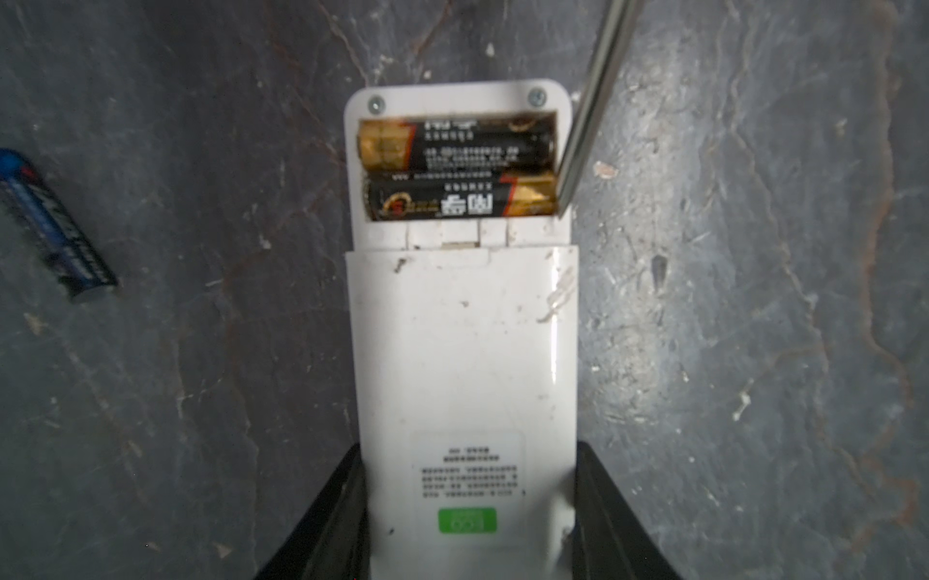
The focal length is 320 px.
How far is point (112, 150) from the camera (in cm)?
9.2
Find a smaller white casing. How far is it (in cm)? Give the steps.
Position in the image: (462, 291)
Opposite edges: (352, 332), (577, 329)
Size in pixels = sqrt((577 - 352)**2 + (332 - 329)**2) = 225 px
Real size ~ 5.4 cm
Depth = focal length * real size / size in pixels = 320 * 5.4 / 225 = 7.7 cm
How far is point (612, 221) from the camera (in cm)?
8.9
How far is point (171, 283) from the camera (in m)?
0.10
